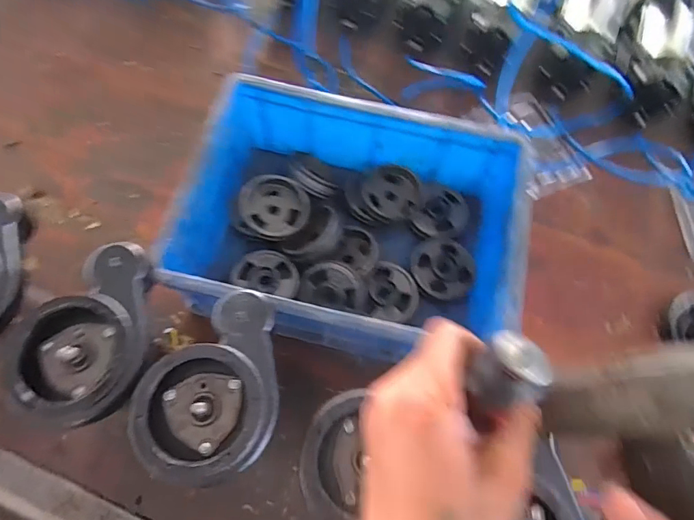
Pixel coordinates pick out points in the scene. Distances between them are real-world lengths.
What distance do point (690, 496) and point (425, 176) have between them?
0.504 metres

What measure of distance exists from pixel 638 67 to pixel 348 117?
1.634 feet

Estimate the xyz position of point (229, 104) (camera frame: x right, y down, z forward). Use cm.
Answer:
(-15.2, -20.1, 55.9)

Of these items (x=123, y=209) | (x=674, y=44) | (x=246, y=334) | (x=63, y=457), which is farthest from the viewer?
(x=674, y=44)

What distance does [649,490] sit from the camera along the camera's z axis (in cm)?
21.0

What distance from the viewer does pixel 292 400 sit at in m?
0.550

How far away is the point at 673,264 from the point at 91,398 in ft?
2.634

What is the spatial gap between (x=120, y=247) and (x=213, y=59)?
0.565m

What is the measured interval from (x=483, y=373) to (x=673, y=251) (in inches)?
25.80

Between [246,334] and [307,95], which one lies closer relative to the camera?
[246,334]

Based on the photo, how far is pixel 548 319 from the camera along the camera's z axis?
0.606 metres

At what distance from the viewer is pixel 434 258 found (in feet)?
1.994

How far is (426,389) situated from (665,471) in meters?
0.122

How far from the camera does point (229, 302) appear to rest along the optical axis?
411 millimetres

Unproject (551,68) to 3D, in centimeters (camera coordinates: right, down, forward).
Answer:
(36.0, -33.7, 75.9)

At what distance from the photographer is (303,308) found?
0.431 m

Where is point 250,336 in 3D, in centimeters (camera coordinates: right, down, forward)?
(-8.9, 7.1, 39.9)

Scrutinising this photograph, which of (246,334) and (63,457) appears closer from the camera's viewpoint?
(246,334)

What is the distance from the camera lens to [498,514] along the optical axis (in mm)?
199

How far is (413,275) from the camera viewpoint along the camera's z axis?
1.963 ft

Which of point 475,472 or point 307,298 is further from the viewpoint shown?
point 307,298

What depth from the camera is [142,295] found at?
0.422m

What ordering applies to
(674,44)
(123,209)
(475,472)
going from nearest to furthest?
(475,472) → (123,209) → (674,44)
